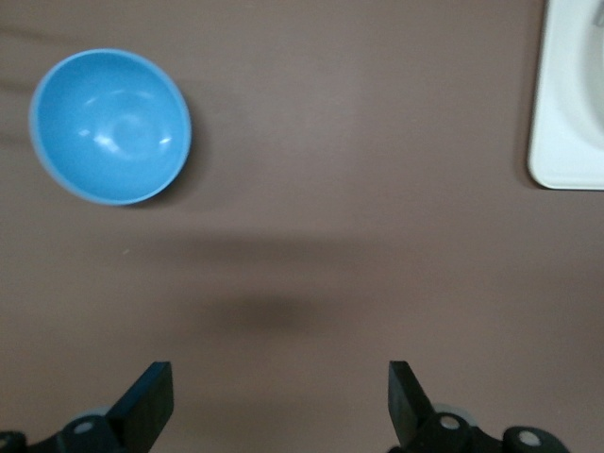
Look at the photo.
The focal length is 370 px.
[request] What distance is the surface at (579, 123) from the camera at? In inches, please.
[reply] Around 16.2 inches.
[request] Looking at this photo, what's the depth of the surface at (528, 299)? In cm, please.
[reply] Around 44.4 centimeters.
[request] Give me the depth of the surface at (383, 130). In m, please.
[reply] Around 0.396 meters.
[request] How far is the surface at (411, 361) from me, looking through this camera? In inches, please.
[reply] Around 17.5 inches.
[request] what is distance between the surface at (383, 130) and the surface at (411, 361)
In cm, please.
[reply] Around 27.6 centimeters.
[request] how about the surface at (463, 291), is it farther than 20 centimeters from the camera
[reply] Yes.
